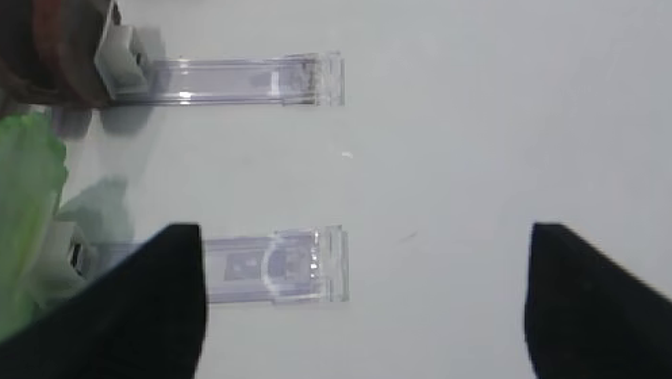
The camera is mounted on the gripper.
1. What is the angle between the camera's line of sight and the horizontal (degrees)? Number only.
59
